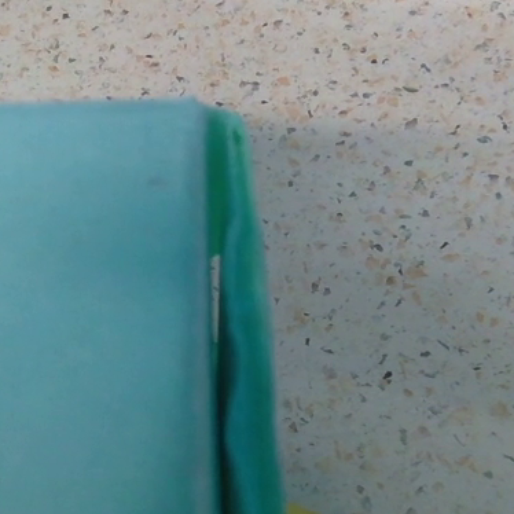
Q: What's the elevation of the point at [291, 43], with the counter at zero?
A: Roughly 0.0 cm.
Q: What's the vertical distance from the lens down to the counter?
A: Roughly 13.1 cm.
